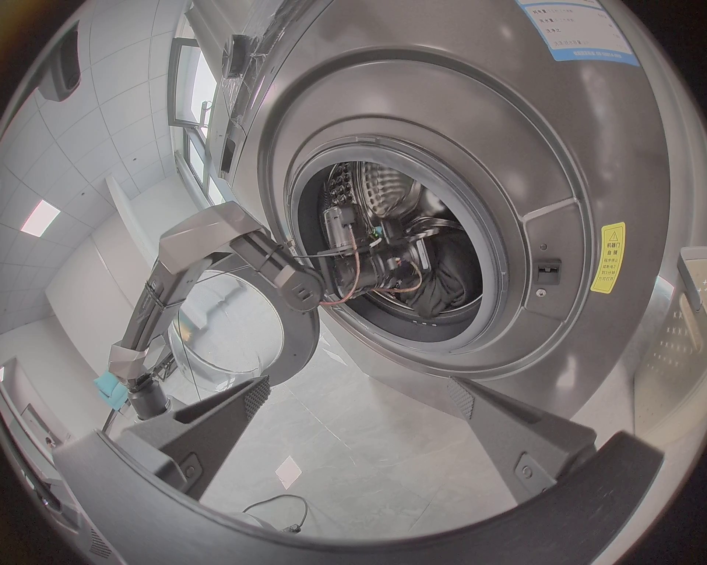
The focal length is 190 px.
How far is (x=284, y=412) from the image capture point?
0.66m

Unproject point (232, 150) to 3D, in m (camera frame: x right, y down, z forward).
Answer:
(-0.214, -0.230, 0.259)

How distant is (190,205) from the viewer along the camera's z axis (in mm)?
2655

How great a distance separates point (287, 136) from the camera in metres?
0.18

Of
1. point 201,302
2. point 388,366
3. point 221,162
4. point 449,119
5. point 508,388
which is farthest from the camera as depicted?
point 388,366

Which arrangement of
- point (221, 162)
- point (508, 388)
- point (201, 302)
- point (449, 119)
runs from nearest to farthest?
point (449, 119) < point (508, 388) < point (221, 162) < point (201, 302)

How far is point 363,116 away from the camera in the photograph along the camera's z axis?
0.12 metres

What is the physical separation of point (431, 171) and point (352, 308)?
29.6 centimetres

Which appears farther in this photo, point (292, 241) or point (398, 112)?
point (292, 241)

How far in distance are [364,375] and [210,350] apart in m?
0.51

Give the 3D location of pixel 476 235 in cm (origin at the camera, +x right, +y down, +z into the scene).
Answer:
(9.4, -3.6, 13.0)

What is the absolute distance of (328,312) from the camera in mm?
459

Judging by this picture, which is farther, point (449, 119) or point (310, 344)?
point (310, 344)

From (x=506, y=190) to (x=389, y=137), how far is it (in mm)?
94

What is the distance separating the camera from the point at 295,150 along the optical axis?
194 mm

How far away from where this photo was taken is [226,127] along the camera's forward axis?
0.21m

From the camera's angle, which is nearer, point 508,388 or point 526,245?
point 526,245

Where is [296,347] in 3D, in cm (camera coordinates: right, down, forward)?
(-13.7, 15.5, 43.1)

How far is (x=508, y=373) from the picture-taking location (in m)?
0.19

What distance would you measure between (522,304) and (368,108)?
0.686 feet

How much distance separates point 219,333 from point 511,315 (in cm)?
53.7

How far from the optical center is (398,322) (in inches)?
14.07

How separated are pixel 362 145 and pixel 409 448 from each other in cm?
61.6
